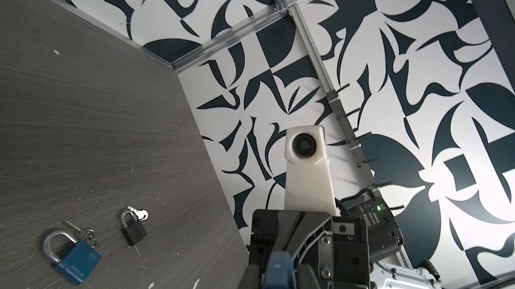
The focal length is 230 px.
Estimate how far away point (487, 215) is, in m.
0.677
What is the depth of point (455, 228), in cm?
69.3
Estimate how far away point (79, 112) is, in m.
0.366
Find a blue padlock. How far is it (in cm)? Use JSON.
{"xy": [76, 266], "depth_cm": 26.7}
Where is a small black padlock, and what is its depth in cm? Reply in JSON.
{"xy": [134, 231], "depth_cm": 36.3}
